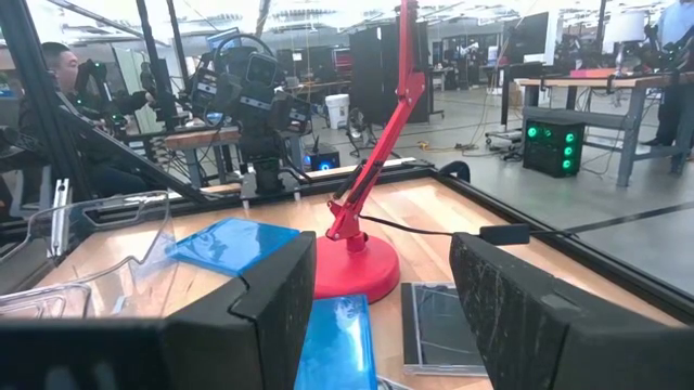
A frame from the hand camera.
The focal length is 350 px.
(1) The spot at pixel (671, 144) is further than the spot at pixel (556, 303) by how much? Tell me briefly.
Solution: 324.3 centimeters.
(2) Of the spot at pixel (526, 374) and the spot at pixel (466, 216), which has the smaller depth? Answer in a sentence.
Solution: The spot at pixel (526, 374) is the nearer one.
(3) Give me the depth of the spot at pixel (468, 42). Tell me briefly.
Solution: Maybe 435.7 centimeters.
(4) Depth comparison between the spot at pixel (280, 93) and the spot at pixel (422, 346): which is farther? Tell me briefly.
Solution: Probably the spot at pixel (280, 93).
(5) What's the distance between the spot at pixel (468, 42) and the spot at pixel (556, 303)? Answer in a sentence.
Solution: The distance is about 493.5 centimeters.
